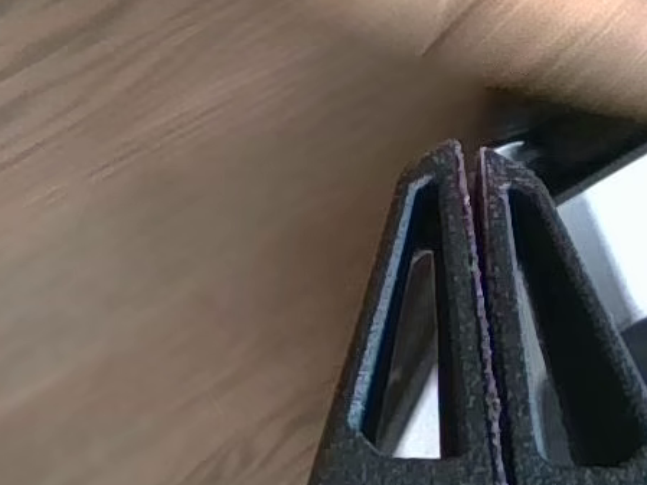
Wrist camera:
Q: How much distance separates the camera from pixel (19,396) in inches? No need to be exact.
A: 31
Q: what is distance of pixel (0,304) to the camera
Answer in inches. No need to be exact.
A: 30
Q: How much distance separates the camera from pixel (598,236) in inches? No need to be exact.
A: 21
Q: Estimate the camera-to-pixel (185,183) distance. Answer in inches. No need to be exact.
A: 30
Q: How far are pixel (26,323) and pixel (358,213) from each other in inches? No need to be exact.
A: 11
